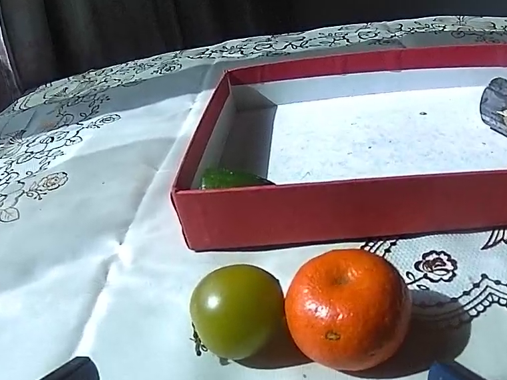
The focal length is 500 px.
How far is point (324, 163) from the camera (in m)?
0.292
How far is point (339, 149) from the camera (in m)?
0.303
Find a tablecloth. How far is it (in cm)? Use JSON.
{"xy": [25, 245], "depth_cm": 27.8}
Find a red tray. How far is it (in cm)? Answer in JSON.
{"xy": [452, 212], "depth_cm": 21.4}
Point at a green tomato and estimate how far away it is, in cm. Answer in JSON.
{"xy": [236, 310], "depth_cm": 17.1}
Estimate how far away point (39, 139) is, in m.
0.434
